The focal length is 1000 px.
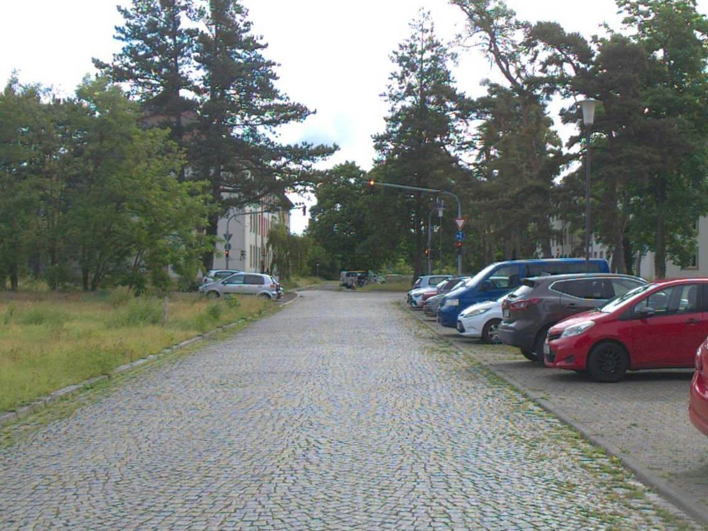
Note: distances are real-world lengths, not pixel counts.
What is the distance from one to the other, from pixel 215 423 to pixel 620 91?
1639 inches

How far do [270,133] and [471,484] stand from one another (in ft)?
218

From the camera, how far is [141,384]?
14.6 m

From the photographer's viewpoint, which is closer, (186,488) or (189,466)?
(186,488)

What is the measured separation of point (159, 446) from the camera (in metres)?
9.14

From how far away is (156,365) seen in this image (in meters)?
18.1

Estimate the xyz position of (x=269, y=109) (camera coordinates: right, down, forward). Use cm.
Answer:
(-573, -1020, 6939)

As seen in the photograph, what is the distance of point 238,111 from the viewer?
6715 centimetres

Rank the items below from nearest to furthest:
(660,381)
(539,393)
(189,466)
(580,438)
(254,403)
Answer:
(189,466) < (580,438) < (254,403) < (539,393) < (660,381)

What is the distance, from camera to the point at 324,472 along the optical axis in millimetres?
7658

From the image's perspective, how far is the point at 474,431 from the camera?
9.78 m

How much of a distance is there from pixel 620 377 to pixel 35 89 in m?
40.4

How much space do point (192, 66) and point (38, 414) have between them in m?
58.9

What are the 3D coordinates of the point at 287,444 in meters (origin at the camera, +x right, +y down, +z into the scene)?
(-0.58, 1.51, 8.90)

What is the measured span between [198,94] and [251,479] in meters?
68.6

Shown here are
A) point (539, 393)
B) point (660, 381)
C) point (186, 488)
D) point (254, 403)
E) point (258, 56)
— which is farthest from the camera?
point (258, 56)

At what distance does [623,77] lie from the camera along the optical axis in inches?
1879

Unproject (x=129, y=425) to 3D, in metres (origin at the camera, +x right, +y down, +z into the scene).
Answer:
(-2.30, 1.57, 10.53)

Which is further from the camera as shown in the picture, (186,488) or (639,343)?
(639,343)

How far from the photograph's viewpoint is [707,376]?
329 inches

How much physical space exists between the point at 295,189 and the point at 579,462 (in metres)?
59.1

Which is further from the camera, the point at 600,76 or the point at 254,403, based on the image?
the point at 600,76

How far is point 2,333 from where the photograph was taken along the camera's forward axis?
75.7ft
